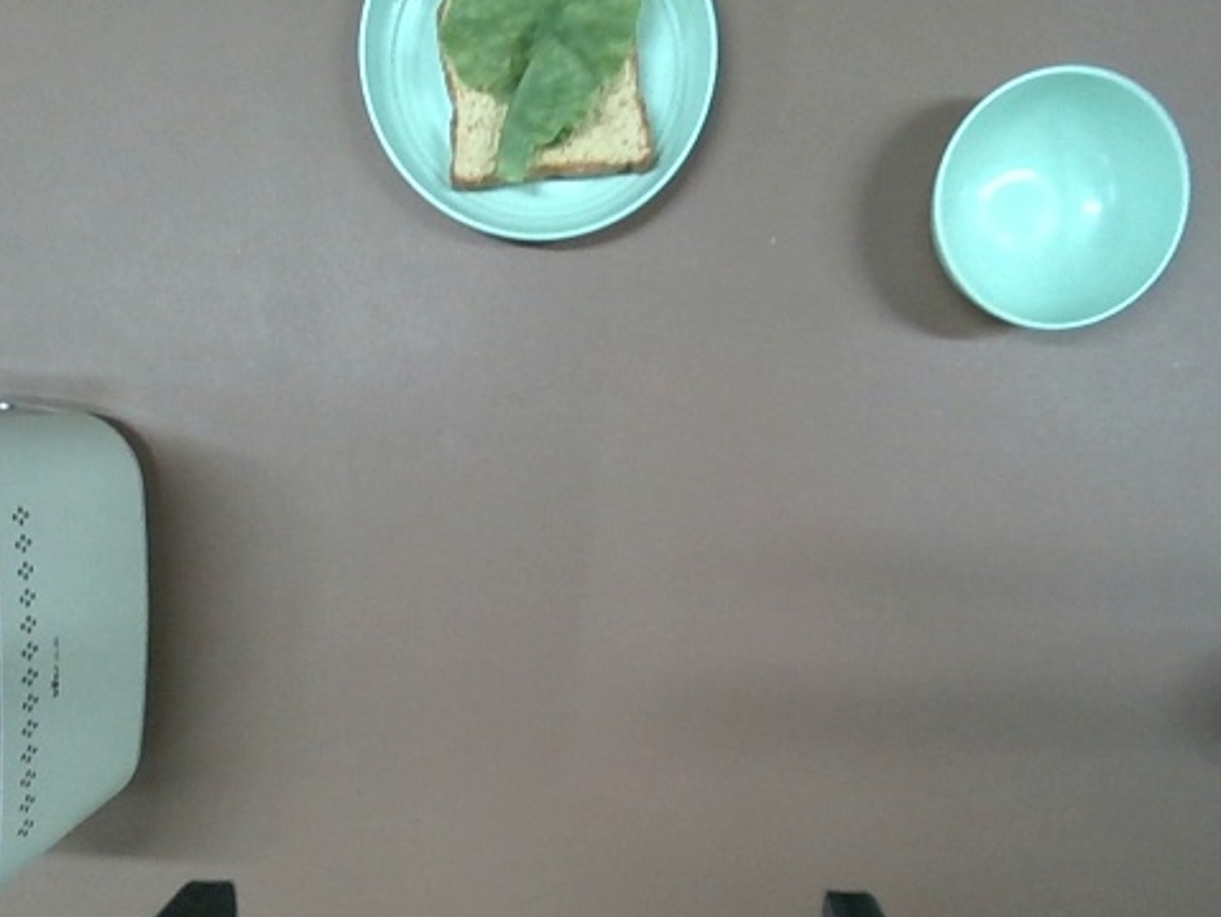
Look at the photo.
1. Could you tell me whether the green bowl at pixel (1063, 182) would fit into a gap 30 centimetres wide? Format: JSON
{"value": true}
